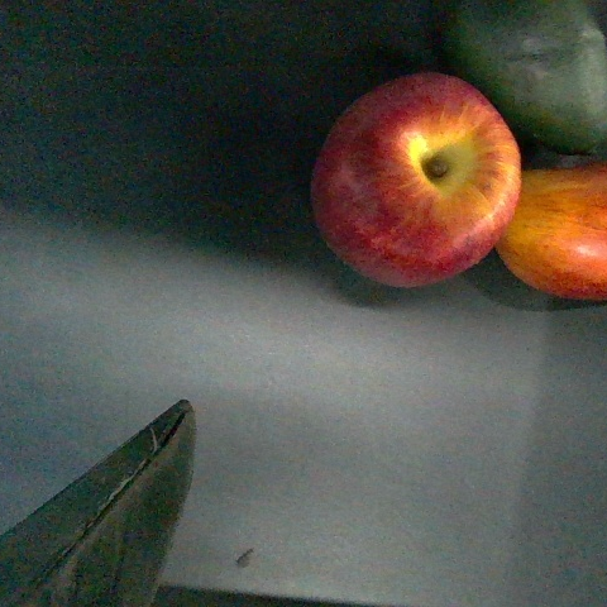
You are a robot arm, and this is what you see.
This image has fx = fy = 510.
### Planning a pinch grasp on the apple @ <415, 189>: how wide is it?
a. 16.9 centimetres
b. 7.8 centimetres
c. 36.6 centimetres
b. 7.8 centimetres

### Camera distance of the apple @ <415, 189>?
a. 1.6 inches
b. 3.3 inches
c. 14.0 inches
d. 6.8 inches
d. 6.8 inches

